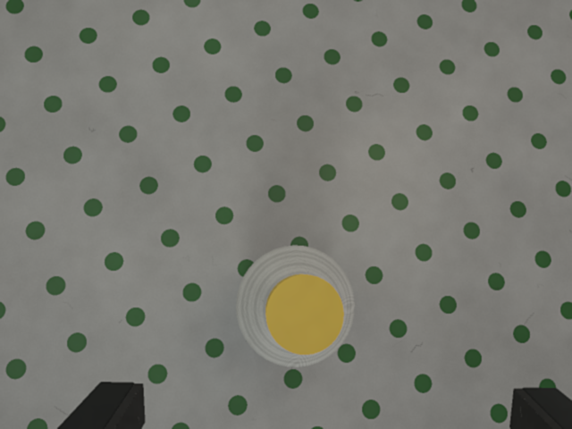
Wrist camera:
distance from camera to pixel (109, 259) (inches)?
Around 10.5 inches.
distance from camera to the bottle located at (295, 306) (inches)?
Around 6.0 inches.
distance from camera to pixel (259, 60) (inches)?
Around 11.5 inches.
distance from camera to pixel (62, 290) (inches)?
Around 10.3 inches.
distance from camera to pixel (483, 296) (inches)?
Around 11.1 inches.
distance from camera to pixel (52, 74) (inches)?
Around 11.0 inches.
